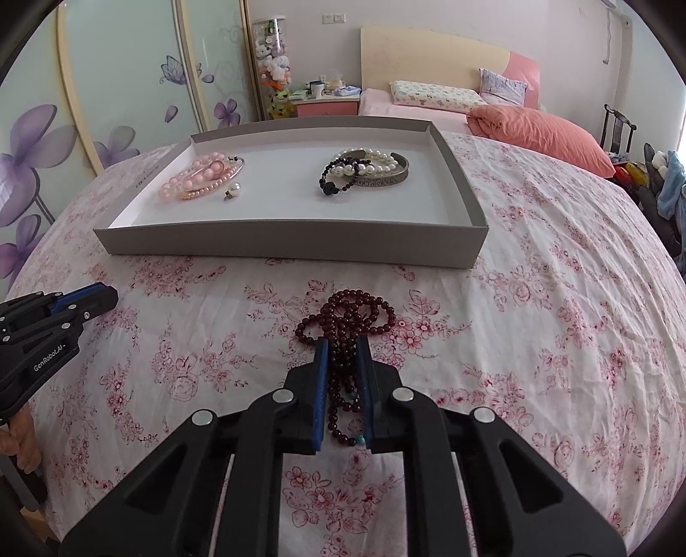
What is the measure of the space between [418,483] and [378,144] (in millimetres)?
307

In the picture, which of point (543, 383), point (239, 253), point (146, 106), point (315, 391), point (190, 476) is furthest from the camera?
point (146, 106)

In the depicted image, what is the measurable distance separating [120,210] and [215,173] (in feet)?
0.379

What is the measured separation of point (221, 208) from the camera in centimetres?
21.4

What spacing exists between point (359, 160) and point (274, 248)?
0.144 m

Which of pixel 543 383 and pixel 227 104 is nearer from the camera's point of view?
pixel 543 383

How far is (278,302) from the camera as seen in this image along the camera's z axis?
5.88 inches

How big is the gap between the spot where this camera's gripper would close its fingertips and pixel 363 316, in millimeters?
22

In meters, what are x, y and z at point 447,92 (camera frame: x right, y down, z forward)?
(0.713, -1.262, 1.365)

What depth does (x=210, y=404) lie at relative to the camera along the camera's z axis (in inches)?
4.36

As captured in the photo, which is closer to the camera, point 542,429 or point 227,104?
point 542,429

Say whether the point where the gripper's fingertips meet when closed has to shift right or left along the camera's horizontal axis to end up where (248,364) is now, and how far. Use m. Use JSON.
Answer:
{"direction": "left", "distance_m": 0.049}

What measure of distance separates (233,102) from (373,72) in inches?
41.63

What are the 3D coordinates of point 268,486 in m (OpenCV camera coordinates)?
(-0.017, 0.047, 0.045)

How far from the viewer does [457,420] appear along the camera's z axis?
0.226ft

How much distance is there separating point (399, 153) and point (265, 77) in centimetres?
198.9

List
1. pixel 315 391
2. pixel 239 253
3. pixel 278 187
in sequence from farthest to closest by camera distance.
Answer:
pixel 278 187 → pixel 239 253 → pixel 315 391

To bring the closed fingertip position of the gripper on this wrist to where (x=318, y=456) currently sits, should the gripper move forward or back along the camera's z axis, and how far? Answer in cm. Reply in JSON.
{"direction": "back", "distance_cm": 3.3}

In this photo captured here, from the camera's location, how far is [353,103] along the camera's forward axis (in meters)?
1.541

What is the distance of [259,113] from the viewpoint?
1887 millimetres

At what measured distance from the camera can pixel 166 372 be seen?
0.396ft

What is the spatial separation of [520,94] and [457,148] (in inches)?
81.01

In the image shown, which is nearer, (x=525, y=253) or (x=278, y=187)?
(x=525, y=253)

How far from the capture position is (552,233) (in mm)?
181

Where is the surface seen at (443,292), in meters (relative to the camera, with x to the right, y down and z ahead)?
(0.060, 0.009, 0.149)

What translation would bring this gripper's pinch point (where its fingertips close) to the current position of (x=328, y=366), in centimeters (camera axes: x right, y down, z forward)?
(-0.7, 0.0, -2.3)

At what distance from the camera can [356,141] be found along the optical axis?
0.926 feet
